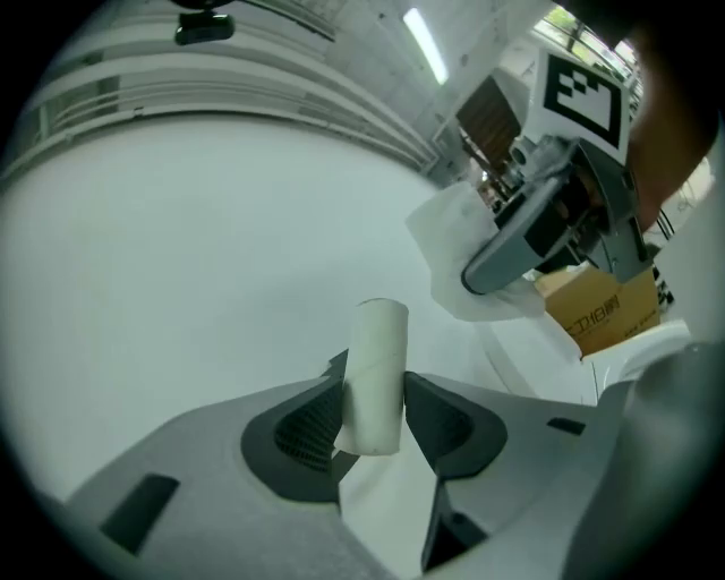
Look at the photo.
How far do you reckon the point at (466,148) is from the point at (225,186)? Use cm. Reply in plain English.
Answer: ~555.5 cm
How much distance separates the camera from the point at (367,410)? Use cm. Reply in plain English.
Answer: I'd estimate 10.0 cm.
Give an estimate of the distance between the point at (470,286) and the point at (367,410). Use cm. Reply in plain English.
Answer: Estimated: 11.3 cm.
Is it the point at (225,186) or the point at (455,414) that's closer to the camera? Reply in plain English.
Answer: The nearer one is the point at (455,414).
